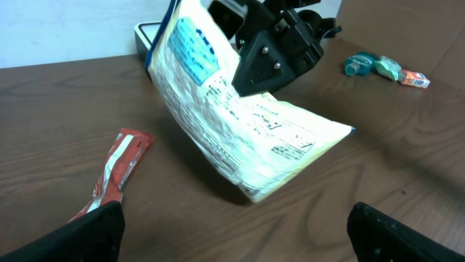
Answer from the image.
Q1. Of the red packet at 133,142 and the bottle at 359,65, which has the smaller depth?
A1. Of the red packet at 133,142 and the bottle at 359,65, the one in front from the camera's view is the red packet.

